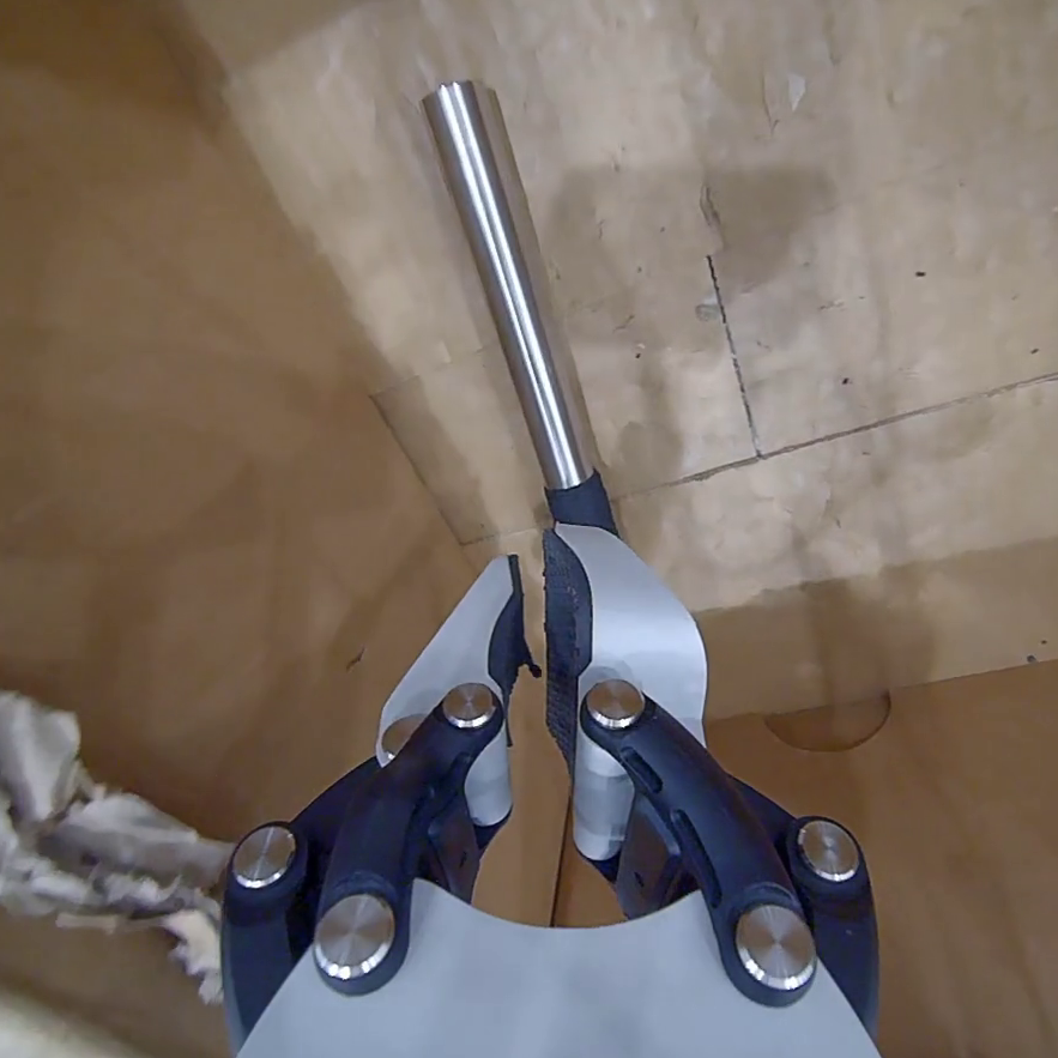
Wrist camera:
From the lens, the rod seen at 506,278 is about 15 centimeters away.
